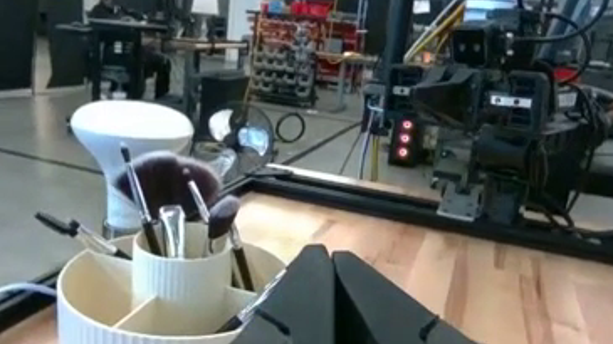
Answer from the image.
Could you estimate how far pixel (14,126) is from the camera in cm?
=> 364.0 centimeters
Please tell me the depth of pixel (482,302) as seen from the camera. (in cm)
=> 45.8 centimeters
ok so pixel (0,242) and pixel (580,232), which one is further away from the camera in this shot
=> pixel (0,242)
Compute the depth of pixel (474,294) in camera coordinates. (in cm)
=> 46.9 centimeters
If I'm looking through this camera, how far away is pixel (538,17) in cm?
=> 55.3 centimeters
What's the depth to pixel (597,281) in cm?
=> 50.8 centimeters
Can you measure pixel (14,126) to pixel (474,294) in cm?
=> 385.2 centimeters
